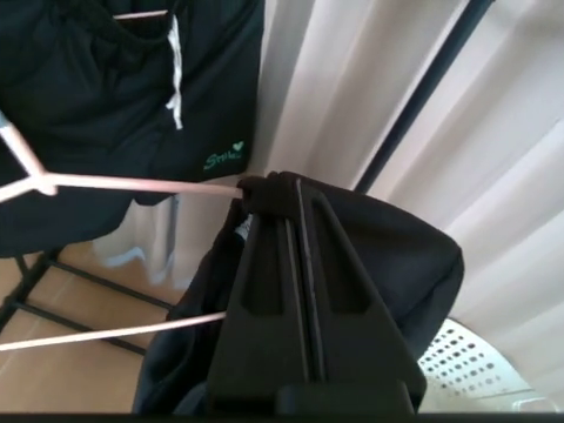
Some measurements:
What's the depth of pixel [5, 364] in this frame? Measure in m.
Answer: roughly 1.059 meters
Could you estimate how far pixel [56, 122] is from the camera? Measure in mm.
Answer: roughly 493 millimeters
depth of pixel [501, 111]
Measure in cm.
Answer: roughly 67.4 centimeters
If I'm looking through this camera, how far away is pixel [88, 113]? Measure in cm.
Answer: roughly 51.5 centimeters
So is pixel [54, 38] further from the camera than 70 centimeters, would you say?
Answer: nope
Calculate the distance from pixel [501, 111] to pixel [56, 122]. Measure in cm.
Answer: roughly 70.4 centimeters
